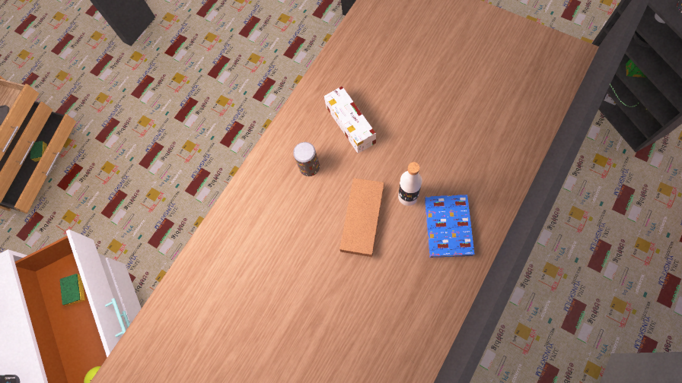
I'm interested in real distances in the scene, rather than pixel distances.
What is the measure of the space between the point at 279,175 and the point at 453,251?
1.907 ft

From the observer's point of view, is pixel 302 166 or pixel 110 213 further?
pixel 110 213

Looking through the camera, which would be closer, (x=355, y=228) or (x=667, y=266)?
(x=355, y=228)

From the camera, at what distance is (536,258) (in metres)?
2.28

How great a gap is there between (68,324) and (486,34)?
5.800 feet

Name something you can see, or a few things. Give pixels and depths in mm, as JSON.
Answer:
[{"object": "bottle", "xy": [410, 185], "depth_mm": 1280}, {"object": "book", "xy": [449, 226], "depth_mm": 1373}, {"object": "box", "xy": [361, 217], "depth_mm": 1389}, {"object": "can", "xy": [306, 159], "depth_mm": 1369}]

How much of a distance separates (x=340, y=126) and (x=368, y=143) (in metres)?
0.11

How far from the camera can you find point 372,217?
1.39 metres

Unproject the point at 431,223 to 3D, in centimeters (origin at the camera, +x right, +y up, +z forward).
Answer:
(26.6, -9.5, 137.9)

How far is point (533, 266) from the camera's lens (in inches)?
89.18

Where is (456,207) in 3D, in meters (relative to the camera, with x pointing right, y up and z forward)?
(0.342, -0.049, 1.390)

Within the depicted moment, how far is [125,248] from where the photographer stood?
8.009 feet

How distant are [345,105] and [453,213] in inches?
18.66

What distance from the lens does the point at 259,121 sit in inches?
103.96

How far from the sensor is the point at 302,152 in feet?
4.52

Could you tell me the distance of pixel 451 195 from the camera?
1.40 m

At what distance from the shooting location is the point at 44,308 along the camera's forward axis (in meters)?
1.65

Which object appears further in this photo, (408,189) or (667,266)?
(667,266)
